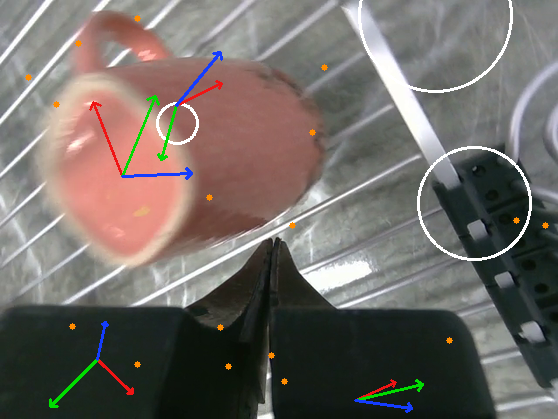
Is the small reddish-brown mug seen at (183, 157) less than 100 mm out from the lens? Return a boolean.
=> true
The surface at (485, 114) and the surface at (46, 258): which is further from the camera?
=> the surface at (46, 258)
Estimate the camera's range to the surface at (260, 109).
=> 107 mm
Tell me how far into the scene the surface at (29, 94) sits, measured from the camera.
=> 255 mm
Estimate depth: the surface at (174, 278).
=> 252 mm
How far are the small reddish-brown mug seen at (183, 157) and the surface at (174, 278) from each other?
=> 192 mm
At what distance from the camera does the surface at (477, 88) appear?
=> 165 mm
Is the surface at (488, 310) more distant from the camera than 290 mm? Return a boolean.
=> false
